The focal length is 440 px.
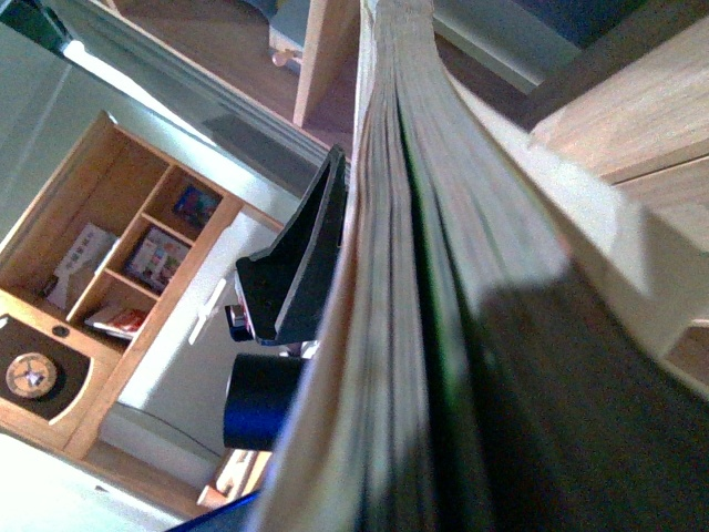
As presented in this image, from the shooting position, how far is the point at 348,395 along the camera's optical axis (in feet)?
0.230

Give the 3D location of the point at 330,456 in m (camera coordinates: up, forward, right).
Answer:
(-0.028, 0.067, -0.004)

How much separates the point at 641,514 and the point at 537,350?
29 mm

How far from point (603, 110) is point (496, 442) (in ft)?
1.978

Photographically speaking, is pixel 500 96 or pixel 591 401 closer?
pixel 591 401

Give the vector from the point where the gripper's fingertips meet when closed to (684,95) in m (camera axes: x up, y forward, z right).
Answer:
(0.188, 0.311, 0.302)

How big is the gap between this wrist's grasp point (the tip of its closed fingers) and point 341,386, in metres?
0.032

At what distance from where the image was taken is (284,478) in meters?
0.063

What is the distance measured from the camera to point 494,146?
8.9 cm

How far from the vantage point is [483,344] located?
0.076 meters

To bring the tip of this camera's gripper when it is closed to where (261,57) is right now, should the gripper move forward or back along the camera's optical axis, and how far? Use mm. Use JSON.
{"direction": "forward", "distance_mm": 655}

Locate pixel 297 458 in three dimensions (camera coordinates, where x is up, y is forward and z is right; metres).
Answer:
(-0.028, 0.065, -0.009)

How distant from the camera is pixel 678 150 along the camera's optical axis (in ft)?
1.280

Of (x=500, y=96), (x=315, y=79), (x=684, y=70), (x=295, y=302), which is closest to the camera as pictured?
(x=295, y=302)

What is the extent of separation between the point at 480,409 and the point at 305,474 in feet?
0.102

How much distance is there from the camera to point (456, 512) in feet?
0.208

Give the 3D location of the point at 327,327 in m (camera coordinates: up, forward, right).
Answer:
(-0.009, 0.074, -0.005)

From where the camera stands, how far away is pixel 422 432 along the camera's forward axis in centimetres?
6.8

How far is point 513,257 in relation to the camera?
79mm

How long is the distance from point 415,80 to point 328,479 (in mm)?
78

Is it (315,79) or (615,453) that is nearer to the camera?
(615,453)

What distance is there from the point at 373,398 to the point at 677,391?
54 millimetres

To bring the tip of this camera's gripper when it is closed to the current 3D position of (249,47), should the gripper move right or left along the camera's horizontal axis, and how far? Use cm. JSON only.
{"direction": "left", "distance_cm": 18.8}

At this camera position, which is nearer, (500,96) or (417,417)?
(417,417)

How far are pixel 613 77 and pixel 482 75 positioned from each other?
12.14 inches

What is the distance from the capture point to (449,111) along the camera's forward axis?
90mm

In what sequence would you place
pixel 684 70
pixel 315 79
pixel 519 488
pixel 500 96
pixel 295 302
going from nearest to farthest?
pixel 519 488, pixel 295 302, pixel 684 70, pixel 315 79, pixel 500 96
